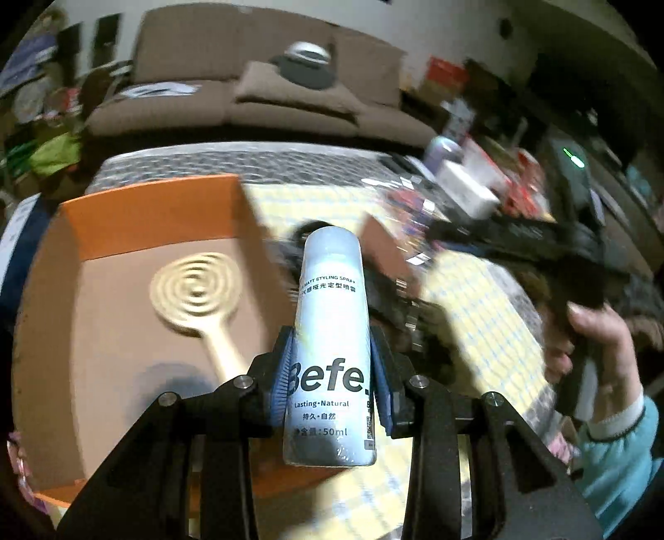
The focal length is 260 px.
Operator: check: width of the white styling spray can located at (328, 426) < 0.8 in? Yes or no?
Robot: No.
